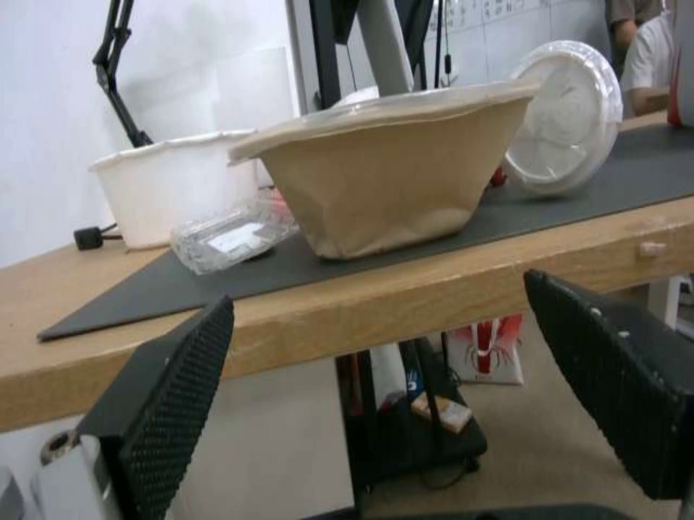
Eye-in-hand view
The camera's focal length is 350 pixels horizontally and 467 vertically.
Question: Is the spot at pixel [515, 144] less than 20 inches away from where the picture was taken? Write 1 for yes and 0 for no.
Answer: 1

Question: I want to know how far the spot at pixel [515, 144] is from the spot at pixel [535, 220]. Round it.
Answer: Approximately 3 inches

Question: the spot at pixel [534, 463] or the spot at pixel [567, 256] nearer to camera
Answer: The spot at pixel [567, 256]

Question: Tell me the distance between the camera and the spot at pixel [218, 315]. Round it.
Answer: Approximately 4 inches

